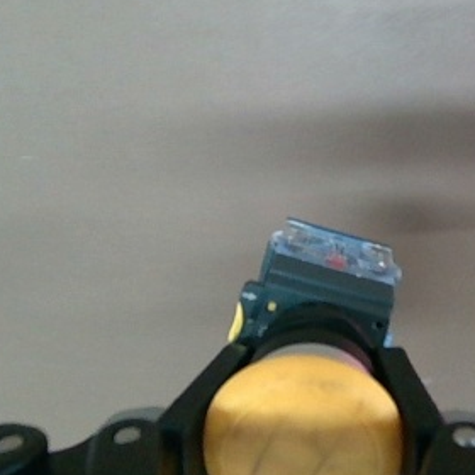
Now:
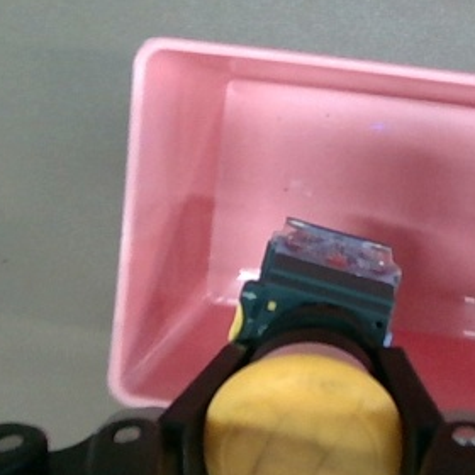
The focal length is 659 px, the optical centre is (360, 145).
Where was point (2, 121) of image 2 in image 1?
[354, 78]
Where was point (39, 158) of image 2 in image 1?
[389, 101]
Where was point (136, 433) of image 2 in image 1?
on the gripper
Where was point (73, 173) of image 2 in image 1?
[419, 107]
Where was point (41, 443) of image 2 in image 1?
on the gripper
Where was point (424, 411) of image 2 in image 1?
on the gripper
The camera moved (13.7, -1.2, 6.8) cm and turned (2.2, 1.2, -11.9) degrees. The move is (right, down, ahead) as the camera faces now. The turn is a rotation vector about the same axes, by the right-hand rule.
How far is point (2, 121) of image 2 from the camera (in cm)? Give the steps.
Same point in image 1: (354, 78)
Lens distortion: small
Without the rotation = (354, 78) rotated by (-2.2, -1.2, 11.9) degrees = (352, 102)
Disparity in x = 352 − 2 = 350 px
Pixels from centre = 352 − 360 = -8 px
Depth = (focal length × move right − pixels from centre × move ahead) / disparity = (659 × 13.7 − (-8) × 6.8) / 350 = (9028.3 − (-54.4)) / 350 = 9082.7 / 350 = 26.0 cm
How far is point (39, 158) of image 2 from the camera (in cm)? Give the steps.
Same point in image 1: (389, 101)
Lens distortion: small
Without the rotation = (389, 101) rotated by (-2.2, -1.2, 11.9) degrees = (381, 132)
Disparity in x = 381 − 39 = 342 px
Pixels from centre = 381 − 360 = 21 px
Depth = (focal length × move right − pixels from centre × move ahead) / disparity = (659 × 13.7 − 21 × 6.8) / 342 = (9028.3 − 142.8) / 342 = 8885.5 / 342 = 26.0 cm
